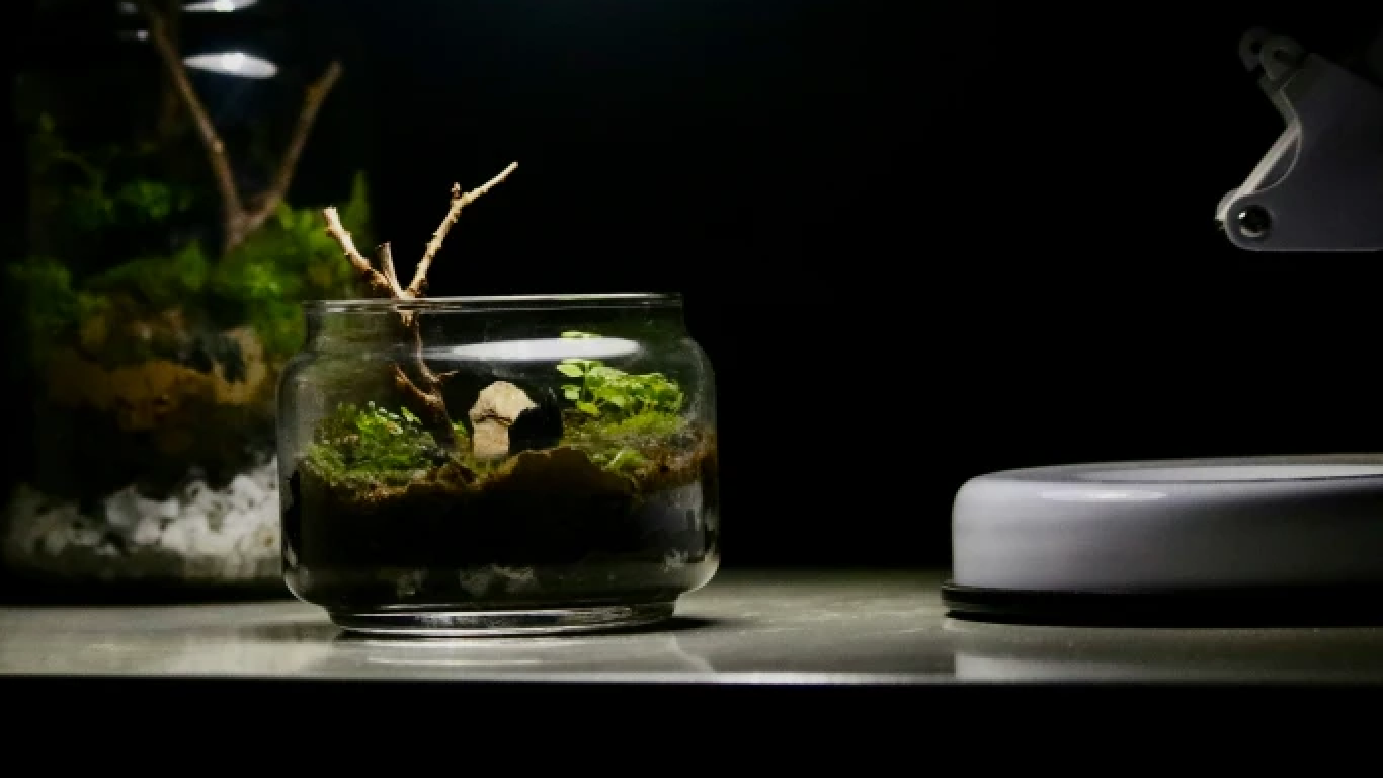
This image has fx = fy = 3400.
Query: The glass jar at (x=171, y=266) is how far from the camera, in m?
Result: 0.925 m
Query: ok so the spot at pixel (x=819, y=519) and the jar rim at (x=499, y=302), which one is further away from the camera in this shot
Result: the spot at pixel (x=819, y=519)
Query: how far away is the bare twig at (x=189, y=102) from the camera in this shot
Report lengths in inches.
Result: 36.8 in
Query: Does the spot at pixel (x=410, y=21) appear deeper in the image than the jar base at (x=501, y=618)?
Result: yes
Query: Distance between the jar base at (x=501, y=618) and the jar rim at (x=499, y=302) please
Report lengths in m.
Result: 0.076 m
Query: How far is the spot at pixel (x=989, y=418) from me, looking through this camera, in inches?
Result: 40.4 in
